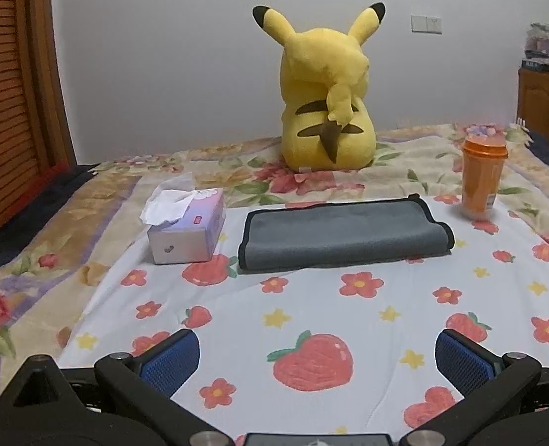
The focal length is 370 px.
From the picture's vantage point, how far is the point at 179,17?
1633 mm

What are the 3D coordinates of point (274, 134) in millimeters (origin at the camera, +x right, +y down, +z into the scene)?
(-7, -468, 1905)

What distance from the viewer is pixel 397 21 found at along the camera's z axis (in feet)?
5.33

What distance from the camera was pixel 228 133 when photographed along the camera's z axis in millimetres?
1913

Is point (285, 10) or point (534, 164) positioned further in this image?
point (285, 10)

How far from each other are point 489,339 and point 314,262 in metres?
0.25

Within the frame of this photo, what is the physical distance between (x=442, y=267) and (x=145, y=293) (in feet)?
1.33

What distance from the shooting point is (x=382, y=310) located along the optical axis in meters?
0.40

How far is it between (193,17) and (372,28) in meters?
1.14

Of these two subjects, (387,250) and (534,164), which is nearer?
(387,250)

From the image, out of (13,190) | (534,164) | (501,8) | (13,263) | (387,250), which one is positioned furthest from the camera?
(501,8)

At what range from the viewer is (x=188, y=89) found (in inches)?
71.08

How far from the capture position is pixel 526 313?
0.35 meters

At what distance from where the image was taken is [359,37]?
0.89m

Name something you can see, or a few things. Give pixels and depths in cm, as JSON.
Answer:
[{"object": "tissue box", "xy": [187, 228], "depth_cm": 51.8}, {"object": "grey towel", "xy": [343, 234], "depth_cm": 53.6}, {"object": "yellow Pikachu plush", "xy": [327, 103], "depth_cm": 83.9}, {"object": "white flower-print sheet", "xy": [366, 316], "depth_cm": 39.4}, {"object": "orange lidded cup", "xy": [482, 177], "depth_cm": 53.7}]

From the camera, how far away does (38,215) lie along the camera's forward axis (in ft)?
2.39

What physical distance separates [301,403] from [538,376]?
0.856ft

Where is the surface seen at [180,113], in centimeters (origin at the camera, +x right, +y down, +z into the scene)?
(-51.1, -58.5, 186.3)
